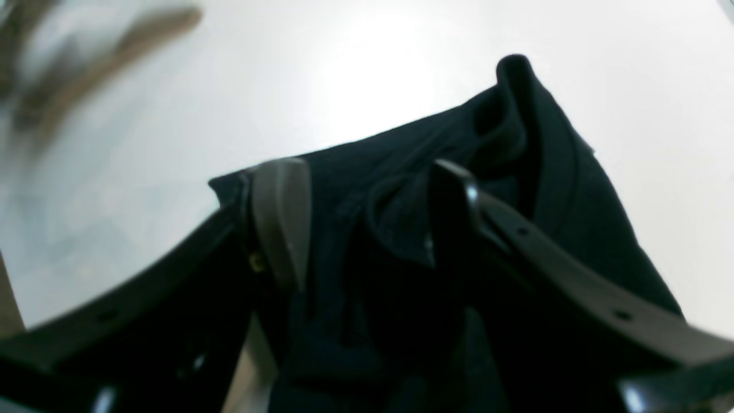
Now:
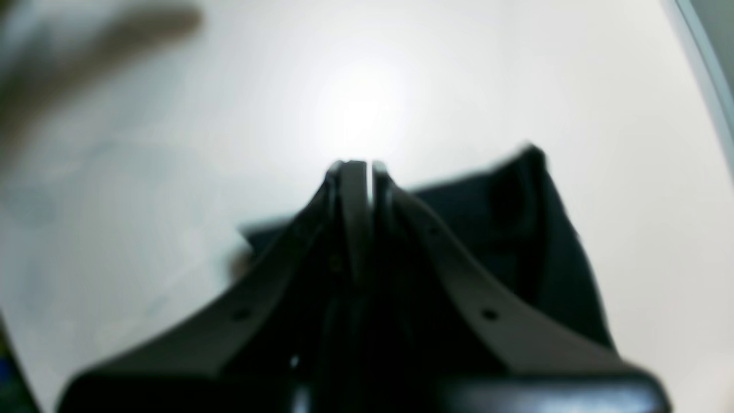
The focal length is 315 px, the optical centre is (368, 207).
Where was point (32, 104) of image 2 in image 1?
[31, 101]
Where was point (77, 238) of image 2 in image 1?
[70, 208]
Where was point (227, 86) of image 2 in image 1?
[192, 59]
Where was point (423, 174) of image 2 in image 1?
[399, 114]
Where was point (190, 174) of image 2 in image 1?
[163, 141]
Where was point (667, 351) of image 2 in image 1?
out of view
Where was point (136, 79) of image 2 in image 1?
[113, 67]
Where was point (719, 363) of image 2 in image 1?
out of view
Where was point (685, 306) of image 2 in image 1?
out of view
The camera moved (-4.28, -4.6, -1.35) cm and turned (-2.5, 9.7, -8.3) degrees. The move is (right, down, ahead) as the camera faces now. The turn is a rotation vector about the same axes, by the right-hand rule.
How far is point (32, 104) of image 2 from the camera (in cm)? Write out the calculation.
In image 1: (31, 101)
Lens distortion: small
With the camera's turn undone = (31, 101) rotated by (2.5, -9.7, 8.3) degrees = (-93, -7)
Shift in x = -93 - 32 = -125 px
Pixels from centre = -93 - 368 = -461 px
Depth = (focal length * move right - pixels from centre * move ahead) / shift = (315 * (-4.28) - (-461) * (-1.35)) / (-125) = (-1348.2 - 622.35) / (-125) = -1970.55 / (-125) = 15.8 cm
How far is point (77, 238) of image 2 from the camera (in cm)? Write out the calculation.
In image 1: (70, 208)
Lens distortion: small
With the camera's turn undone = (70, 208) rotated by (2.5, -9.7, 8.3) degrees = (-48, 136)
Shift in x = -48 - 77 = -125 px
Pixels from centre = -48 - 368 = -416 px
Depth = (focal length * move right - pixels from centre * move ahead) / shift = (315 * (-4.28) - (-416) * (-1.35)) / (-125) = (-1348.2 - 561.6) / (-125) = -1909.8 / (-125) = 15.3 cm
